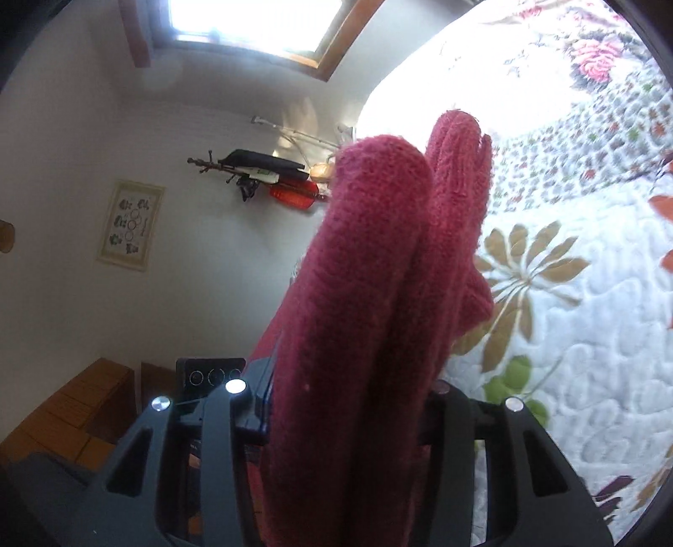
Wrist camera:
Range to point (139,158) (feet)? Leave out the unit.
=> 6.5
In the actual world, point (127,276) is how far from point (258,260) (feet)? Leave out the unit.
=> 4.9
Please tell me the depth of point (280,193) as seen from the camera. (in feet) Leave out the unit.
=> 7.9
